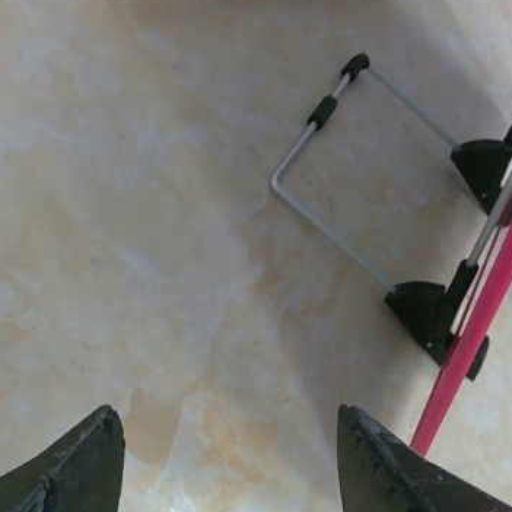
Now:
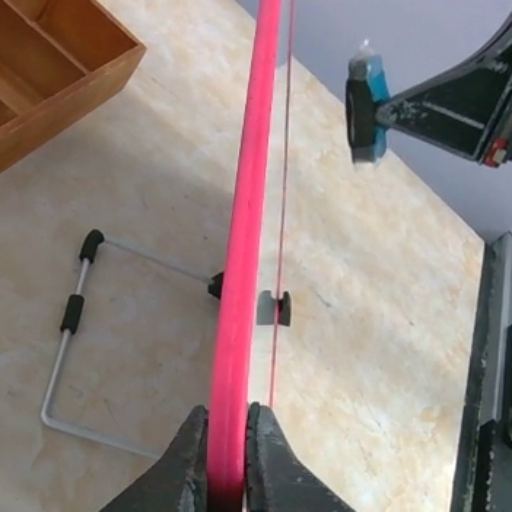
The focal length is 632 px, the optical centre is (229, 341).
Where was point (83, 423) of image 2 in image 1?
[305, 207]
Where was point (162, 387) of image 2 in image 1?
[383, 217]
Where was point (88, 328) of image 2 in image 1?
[331, 134]
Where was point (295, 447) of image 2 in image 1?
[491, 338]
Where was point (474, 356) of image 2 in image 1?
out of view
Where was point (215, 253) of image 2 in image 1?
[462, 133]
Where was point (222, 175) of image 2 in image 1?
[485, 75]
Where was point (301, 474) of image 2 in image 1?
on the gripper
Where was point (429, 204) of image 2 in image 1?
out of view
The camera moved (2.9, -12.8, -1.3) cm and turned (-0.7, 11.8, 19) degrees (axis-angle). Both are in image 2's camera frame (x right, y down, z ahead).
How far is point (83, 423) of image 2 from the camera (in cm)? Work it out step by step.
Match in image 1: (305, 207)
Lens distortion: small
Corrected for the turn = (305, 207) rotated by (0.7, -11.8, -19) degrees = (127, 202)
Shift in y = 202 − 423 = -221 px
Pixels from centre = 202 − 341 = -139 px
Depth = (focal length × move down − pixels from centre × move ahead) ÷ shift = (632 × (-12.8) − (-139) × (-1.3)) ÷ (-221) = (-8089.6 − 180.7) ÷ (-221) = -8270.3 ÷ (-221) = 37.4 cm
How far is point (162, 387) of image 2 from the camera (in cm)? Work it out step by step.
Match in image 1: (383, 217)
Lens distortion: small
Corrected for the turn = (383, 217) rotated by (0.7, -11.8, -19) degrees = (204, 190)
Shift in y = 190 − 387 = -197 px
Pixels from centre = 190 − 341 = -151 px
Depth = (focal length × move down − pixels from centre × move ahead) ÷ shift = (632 × (-12.8) − (-151) × (-1.3)) ÷ (-197) = (-8089.6 − 196.3) ÷ (-197) = -8285.9 ÷ (-197) = 42.1 cm
